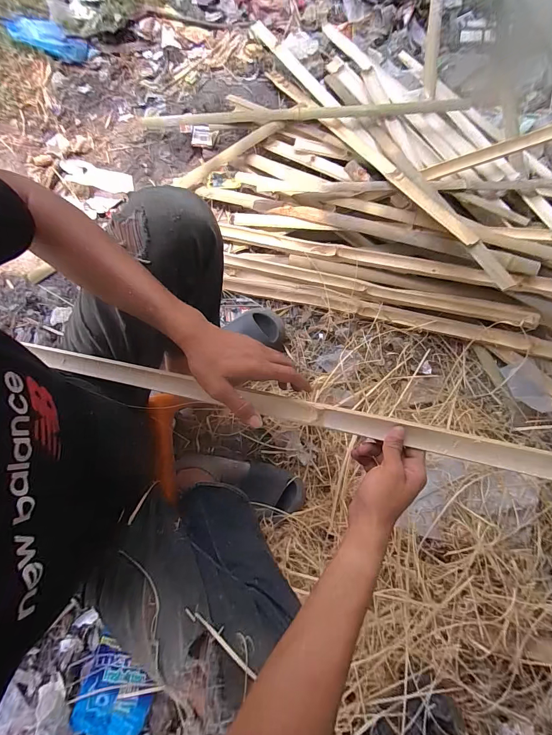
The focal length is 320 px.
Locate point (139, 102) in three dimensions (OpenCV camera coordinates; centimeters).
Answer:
(-42.0, -82.2, 97.7)

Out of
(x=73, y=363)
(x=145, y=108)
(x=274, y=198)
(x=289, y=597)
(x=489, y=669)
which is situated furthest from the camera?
(x=145, y=108)

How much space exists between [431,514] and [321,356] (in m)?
0.419

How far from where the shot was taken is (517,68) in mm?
966

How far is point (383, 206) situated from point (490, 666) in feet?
3.273

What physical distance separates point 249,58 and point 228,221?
0.596 meters

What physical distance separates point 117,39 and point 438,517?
5.165ft

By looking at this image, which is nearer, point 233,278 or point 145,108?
point 233,278

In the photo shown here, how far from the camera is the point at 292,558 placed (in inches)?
27.11

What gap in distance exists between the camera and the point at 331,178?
86.7 centimetres

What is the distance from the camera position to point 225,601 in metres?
0.406

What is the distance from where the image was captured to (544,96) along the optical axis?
3.041 feet

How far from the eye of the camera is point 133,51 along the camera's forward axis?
991 millimetres

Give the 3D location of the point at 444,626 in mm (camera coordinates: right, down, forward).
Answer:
(316, 481, 622)

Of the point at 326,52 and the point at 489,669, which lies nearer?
the point at 489,669

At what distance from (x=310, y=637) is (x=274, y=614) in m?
0.090

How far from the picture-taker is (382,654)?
0.618m

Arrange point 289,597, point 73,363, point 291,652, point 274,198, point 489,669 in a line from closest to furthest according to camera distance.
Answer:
1. point 291,652
2. point 289,597
3. point 73,363
4. point 489,669
5. point 274,198

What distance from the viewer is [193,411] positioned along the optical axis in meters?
0.823

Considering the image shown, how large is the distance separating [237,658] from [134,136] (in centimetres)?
123.1

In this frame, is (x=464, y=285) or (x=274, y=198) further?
(x=274, y=198)

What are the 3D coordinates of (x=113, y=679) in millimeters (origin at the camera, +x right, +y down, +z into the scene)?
(-332, 636, 704)

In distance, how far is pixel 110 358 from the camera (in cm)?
49.2
